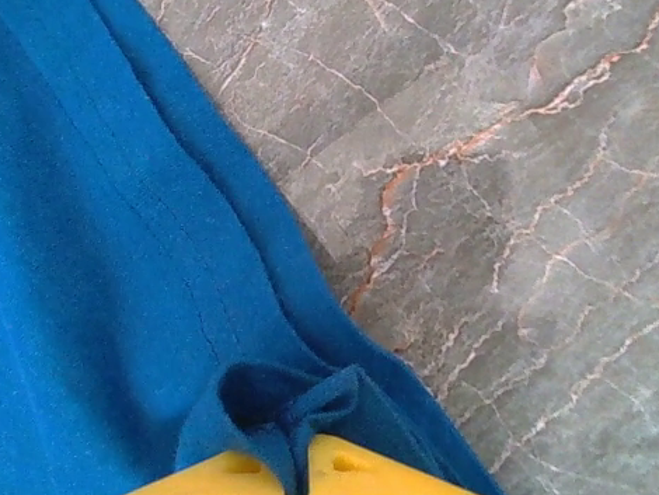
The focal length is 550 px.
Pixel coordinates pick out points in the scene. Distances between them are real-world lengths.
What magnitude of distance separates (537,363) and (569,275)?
0.059ft

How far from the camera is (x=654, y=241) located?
0.334ft

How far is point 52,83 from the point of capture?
11.6 cm

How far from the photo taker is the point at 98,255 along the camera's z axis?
11.6 cm

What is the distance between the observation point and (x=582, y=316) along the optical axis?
0.105 m

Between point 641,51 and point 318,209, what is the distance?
2.54 inches

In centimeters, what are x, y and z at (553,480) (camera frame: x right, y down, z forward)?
(4.3, 4.5, 10.8)

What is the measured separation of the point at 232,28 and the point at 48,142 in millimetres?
47

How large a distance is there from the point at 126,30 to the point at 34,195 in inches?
1.60

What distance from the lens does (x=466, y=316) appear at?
0.356 ft

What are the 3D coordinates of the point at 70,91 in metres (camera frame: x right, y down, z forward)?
(-0.056, -0.034, 0.115)

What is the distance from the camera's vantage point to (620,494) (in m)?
0.106

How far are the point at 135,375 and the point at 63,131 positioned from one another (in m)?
0.055

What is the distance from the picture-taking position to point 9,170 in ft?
0.374

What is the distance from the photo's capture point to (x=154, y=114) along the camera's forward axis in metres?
0.113

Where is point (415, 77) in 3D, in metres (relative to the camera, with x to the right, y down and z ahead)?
(0.016, -0.033, 0.107)

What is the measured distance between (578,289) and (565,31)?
0.155 ft

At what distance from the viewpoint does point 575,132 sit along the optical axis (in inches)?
4.05
